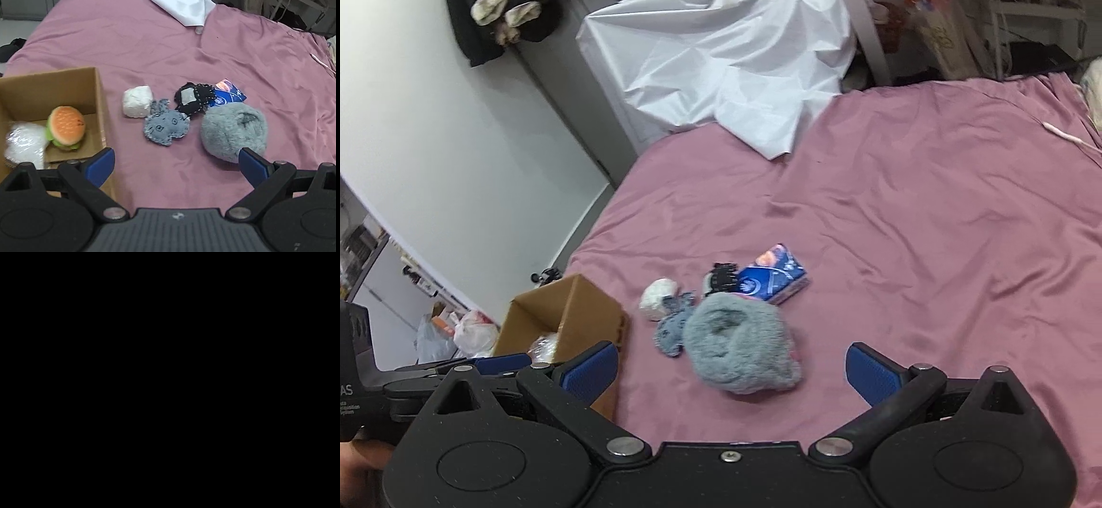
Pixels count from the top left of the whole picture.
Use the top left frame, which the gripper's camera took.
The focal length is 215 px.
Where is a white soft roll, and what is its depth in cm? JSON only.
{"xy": [136, 101], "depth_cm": 30.2}
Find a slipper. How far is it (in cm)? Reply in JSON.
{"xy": [8, 48], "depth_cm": 85.8}
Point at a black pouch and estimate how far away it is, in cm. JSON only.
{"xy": [194, 97], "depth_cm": 32.1}
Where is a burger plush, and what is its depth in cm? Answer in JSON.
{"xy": [66, 124], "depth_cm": 24.3}
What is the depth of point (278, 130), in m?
0.339
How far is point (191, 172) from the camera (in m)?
0.278
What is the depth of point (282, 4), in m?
0.906
